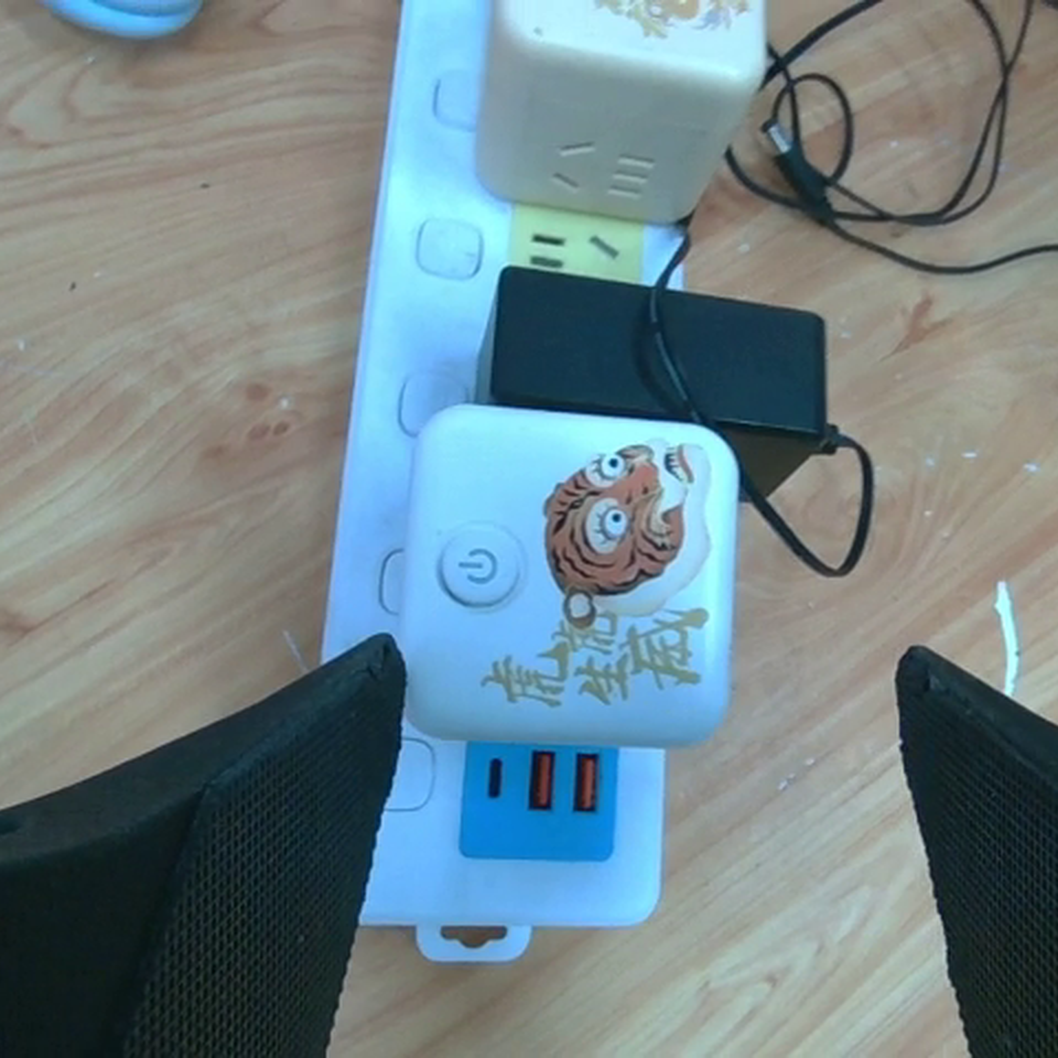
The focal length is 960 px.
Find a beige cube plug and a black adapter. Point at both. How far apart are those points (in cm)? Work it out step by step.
Beige cube plug: at (618, 89), depth: about 19.6 cm
Black adapter: at (567, 353), depth: about 18.7 cm
Difference in the image plane: about 5.7 cm
Depth difference = 19.6 - 18.7 = 0.9 cm
Distance = sqrt(difference in the image plane^2 + depth difference^2) = sqrt(5.7^2 + 0.9^2) = 5.8 cm
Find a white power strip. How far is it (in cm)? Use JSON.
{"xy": [444, 221], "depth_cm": 23.2}
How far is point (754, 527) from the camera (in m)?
0.27
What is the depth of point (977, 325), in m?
0.30
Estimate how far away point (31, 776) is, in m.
0.21
